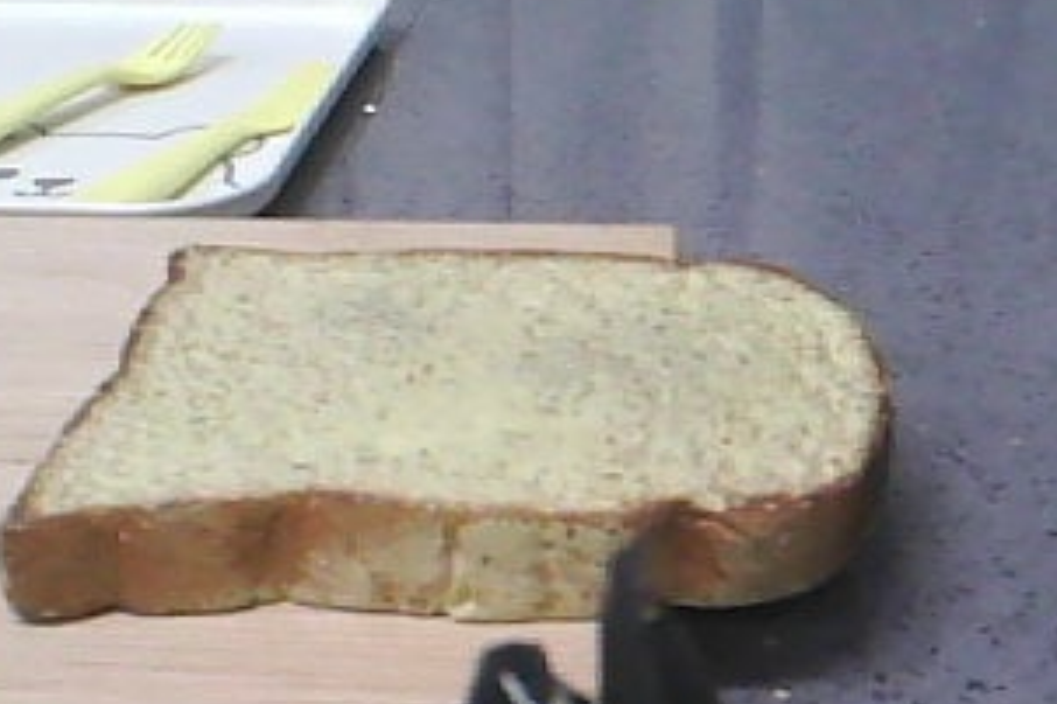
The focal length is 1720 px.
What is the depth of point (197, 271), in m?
0.357
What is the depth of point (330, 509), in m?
0.270
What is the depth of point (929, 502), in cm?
33.5
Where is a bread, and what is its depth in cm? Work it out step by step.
Pixel: (369, 432)
Edges: (61, 434), (887, 434)
Size in the image = 887 - 61 = 826 px
Physical size ≈ 13.9 cm
Distance from the camera = focal length · physical size / size in the image = 1720 · 13.9 / 826 = 28.9 cm
